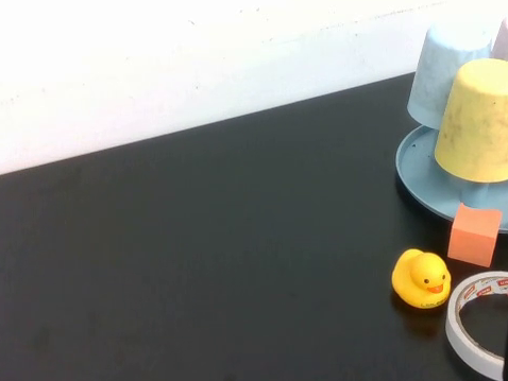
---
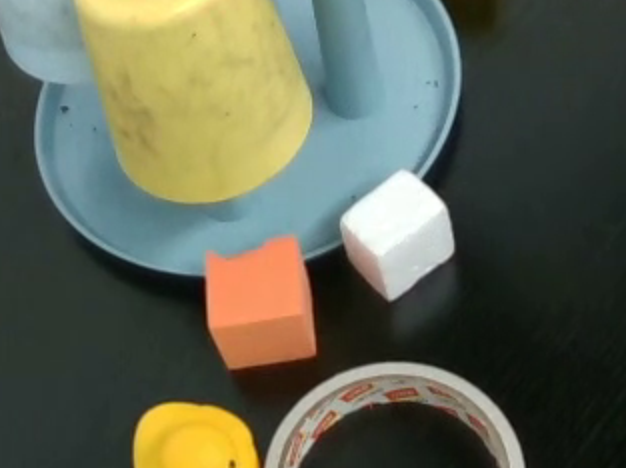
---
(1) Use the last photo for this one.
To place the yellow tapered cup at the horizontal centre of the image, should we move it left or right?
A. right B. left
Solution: A
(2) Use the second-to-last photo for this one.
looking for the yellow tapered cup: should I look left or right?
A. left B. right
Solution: B
